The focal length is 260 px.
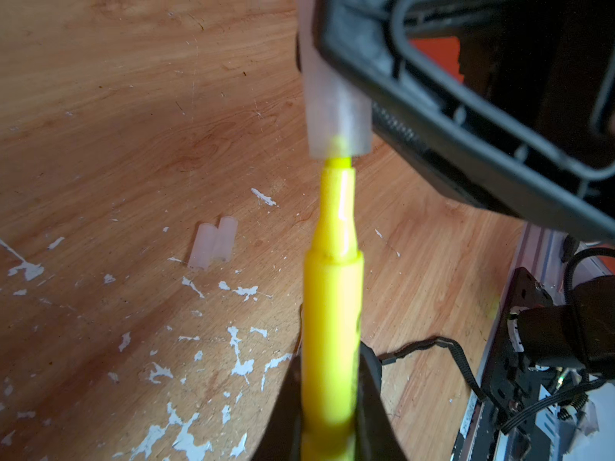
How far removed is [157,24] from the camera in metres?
0.30

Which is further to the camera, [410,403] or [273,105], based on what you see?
[273,105]

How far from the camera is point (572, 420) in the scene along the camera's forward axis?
309mm

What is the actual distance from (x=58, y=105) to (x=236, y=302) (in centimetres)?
22.1

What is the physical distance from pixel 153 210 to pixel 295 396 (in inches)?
8.19

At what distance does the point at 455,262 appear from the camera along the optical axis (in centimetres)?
33.5

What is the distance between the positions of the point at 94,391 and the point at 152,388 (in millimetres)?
32

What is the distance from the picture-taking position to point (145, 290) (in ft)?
0.68

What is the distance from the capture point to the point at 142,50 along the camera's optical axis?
28.2cm

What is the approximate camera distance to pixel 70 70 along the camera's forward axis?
0.813 feet

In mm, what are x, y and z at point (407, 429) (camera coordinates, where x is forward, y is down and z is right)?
(238, 170, 92)

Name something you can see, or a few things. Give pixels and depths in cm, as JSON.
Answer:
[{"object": "pen cap", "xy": [337, 115], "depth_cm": 5.6}]

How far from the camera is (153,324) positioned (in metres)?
0.20

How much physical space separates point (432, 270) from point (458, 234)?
8.2cm

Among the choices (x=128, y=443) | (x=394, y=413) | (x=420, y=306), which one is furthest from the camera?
(x=420, y=306)

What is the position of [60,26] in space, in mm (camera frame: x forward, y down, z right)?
(259, -185, -238)

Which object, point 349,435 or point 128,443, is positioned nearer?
point 349,435

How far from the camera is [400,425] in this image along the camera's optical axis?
237mm
